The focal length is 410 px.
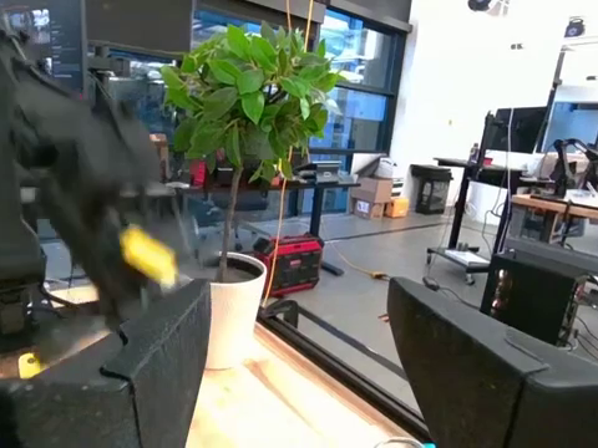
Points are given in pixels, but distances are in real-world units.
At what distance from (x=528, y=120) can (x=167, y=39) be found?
2.874m

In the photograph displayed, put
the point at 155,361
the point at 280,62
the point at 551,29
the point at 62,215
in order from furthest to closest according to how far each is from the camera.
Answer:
the point at 551,29
the point at 280,62
the point at 62,215
the point at 155,361

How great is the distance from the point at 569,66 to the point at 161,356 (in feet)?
18.430

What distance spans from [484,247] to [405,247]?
761mm

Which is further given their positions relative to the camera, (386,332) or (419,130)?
(419,130)

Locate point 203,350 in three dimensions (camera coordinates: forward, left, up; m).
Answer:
(0.092, 0.022, -0.029)

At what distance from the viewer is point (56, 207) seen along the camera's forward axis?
0.321 meters

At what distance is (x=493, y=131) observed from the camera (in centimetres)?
332.4

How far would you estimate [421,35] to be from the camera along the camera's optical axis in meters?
4.992

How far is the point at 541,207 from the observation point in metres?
2.705

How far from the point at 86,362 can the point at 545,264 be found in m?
2.977

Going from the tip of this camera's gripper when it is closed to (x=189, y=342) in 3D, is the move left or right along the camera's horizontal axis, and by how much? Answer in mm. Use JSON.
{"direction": "left", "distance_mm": 24}

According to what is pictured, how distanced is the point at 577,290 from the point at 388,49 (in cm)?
369.5

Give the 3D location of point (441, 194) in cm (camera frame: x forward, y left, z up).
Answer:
(551.4, -187.9, 38.8)

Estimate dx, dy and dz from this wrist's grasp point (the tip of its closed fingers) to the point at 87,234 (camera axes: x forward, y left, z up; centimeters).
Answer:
(20.6, 17.4, 1.0)

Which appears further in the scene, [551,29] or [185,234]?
[551,29]

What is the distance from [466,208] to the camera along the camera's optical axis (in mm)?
4188

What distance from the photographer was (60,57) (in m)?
0.918

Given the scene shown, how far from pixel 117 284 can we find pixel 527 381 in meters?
0.313

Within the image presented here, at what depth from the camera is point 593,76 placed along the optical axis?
4.362 m

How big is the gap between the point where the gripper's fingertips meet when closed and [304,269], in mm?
2875

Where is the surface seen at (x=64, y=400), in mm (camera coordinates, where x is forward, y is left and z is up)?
(39, 24, -18)

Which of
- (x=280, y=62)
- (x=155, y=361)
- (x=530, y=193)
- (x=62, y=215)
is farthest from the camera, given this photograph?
(x=530, y=193)

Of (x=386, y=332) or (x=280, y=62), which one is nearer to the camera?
(x=280, y=62)

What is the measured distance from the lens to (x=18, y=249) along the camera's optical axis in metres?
0.511

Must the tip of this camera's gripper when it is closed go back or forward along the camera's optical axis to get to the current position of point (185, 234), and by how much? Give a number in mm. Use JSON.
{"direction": "forward", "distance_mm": 215}

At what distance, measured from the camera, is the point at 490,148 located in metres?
3.352
